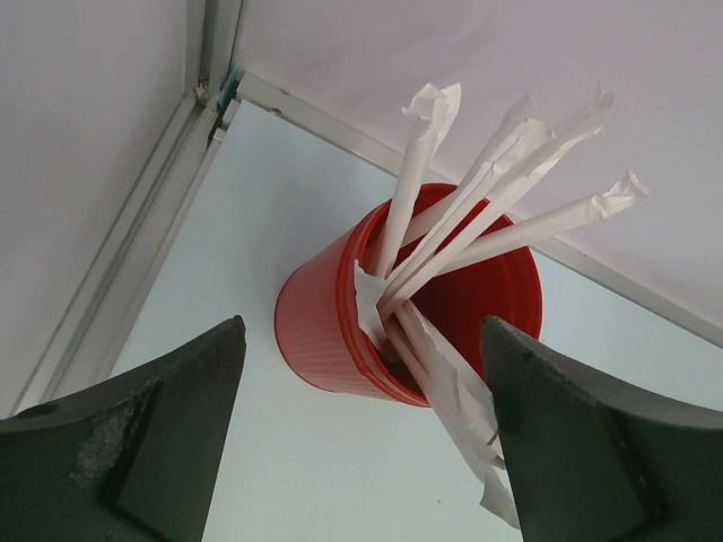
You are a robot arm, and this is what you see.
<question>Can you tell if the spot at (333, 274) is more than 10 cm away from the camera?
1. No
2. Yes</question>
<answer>2</answer>
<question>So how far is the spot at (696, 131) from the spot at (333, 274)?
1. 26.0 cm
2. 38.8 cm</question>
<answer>1</answer>
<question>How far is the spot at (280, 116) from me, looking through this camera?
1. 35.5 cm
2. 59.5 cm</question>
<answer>1</answer>
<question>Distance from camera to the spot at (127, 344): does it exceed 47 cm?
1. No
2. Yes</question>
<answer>1</answer>
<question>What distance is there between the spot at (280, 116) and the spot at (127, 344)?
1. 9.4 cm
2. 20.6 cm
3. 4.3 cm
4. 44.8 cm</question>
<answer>2</answer>
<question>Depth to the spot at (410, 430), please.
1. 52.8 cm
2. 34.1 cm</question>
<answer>2</answer>
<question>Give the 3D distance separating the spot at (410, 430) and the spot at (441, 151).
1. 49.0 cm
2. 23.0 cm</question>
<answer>2</answer>
